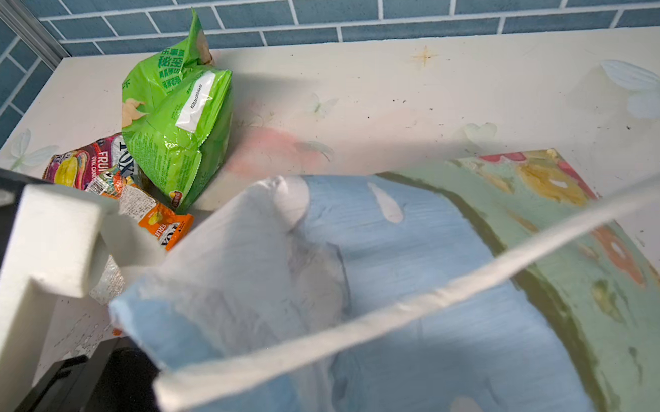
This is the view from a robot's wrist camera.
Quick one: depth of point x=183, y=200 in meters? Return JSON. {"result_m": 0.395}
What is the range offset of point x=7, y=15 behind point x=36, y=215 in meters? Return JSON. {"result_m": 0.497}
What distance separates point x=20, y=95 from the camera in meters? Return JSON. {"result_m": 0.613}
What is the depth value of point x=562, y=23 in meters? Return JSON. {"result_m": 0.456}
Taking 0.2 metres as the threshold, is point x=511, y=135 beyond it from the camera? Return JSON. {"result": true}
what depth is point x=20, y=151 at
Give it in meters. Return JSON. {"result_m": 0.540}
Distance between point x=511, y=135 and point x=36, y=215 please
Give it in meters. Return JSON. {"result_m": 0.407}
